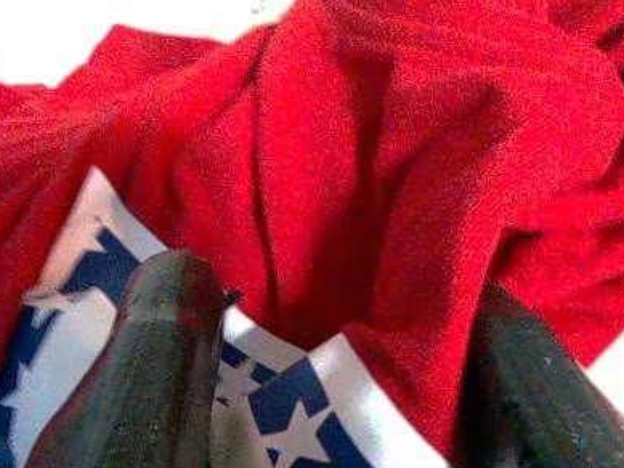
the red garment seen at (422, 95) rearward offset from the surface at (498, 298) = 1.1 in
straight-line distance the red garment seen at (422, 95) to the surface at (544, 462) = 2.4 in
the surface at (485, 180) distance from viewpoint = 3.2 in
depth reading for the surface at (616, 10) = 4.4 in
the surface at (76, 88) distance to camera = 9.1 in
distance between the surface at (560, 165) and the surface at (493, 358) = 1.4 in
